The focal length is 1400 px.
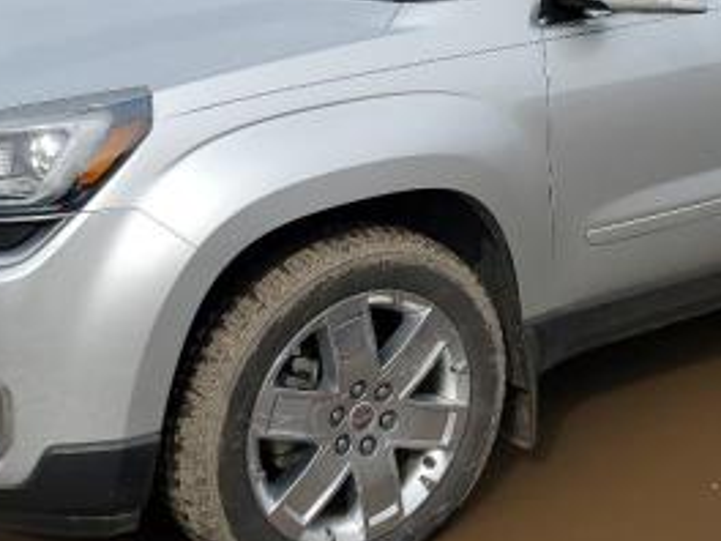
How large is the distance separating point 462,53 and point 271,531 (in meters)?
1.10

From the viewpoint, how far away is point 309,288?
2913 mm

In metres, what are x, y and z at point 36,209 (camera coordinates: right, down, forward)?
(-0.60, -0.12, 2.69)

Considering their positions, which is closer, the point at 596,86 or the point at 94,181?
the point at 94,181

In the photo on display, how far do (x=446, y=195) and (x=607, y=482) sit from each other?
1.00 m

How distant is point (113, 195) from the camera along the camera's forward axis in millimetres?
2697

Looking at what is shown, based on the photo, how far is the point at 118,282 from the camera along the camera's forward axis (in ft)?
8.84

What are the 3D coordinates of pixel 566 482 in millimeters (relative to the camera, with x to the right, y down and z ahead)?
(538, 547, 3680)

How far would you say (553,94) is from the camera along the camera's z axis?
3.18 meters

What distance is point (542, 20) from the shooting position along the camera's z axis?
318 cm

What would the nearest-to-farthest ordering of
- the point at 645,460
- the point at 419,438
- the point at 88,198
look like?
1. the point at 88,198
2. the point at 419,438
3. the point at 645,460

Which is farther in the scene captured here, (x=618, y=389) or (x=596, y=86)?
(x=618, y=389)

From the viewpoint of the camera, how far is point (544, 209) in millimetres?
3241

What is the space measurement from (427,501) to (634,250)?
804 mm

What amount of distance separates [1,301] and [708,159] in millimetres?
1775

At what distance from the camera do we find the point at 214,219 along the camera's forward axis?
8.98 feet

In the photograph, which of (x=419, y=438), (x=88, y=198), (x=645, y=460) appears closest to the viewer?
(x=88, y=198)

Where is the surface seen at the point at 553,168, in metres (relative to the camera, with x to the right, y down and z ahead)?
(0.45, -0.24, 3.22)

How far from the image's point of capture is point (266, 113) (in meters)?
2.83

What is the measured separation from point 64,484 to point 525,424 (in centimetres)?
115

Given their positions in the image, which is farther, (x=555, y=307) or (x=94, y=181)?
(x=555, y=307)

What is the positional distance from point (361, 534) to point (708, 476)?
1049 millimetres

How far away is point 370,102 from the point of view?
2942mm
